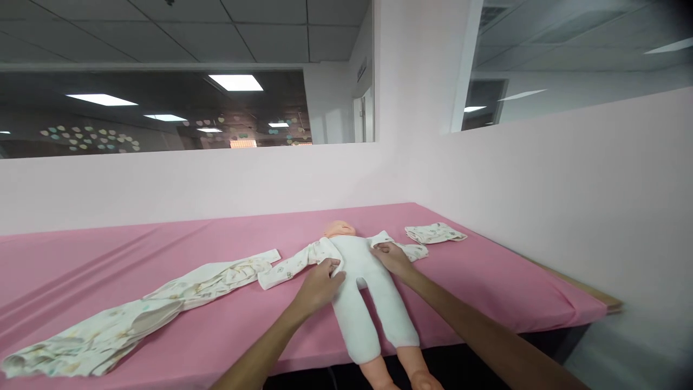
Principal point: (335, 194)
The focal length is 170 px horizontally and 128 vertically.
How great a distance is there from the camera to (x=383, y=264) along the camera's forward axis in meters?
0.398

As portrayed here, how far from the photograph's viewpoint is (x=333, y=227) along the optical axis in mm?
592

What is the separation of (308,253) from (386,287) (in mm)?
231

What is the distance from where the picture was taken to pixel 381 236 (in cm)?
50.8

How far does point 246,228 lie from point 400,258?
2.483ft

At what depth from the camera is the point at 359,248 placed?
464 mm

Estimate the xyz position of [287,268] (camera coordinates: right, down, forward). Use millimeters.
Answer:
(-129, 267, 466)

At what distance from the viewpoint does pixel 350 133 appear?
209.1 centimetres

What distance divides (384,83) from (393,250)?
3.141ft

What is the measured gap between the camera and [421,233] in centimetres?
62.7

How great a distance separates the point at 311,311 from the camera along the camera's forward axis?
27.0 centimetres

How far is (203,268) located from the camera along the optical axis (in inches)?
19.03

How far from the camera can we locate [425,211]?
918 millimetres

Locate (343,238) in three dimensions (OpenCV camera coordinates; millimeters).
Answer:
(27, 180, 536)

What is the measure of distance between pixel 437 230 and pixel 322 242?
1.447 ft

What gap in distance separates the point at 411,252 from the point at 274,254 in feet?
1.443

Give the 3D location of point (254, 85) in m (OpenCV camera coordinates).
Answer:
(-1.058, -1.902, 2.265)
